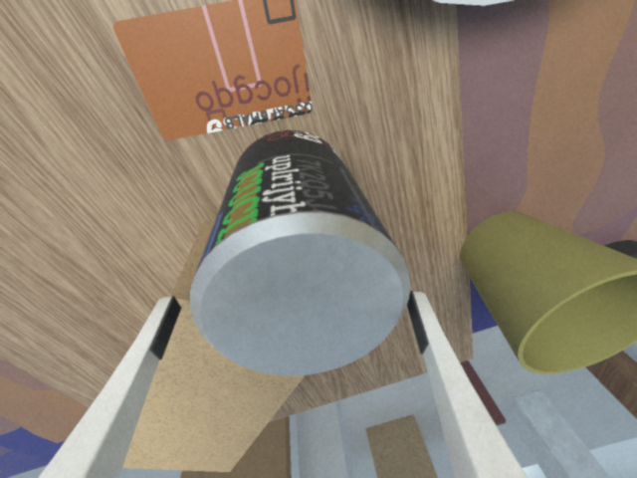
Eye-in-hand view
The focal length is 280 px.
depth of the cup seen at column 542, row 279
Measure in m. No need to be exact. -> 0.16 metres, roughly.
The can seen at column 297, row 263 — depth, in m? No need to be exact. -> It's 0.08 metres away.
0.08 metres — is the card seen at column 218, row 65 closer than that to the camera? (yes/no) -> No
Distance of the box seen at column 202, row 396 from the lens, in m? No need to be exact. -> Maybe 0.17 metres.
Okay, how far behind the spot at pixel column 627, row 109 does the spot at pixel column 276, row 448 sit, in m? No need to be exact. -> I'd say 0.97 metres.
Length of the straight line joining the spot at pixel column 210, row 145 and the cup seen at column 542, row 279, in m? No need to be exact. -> Somewhere around 0.20 metres.
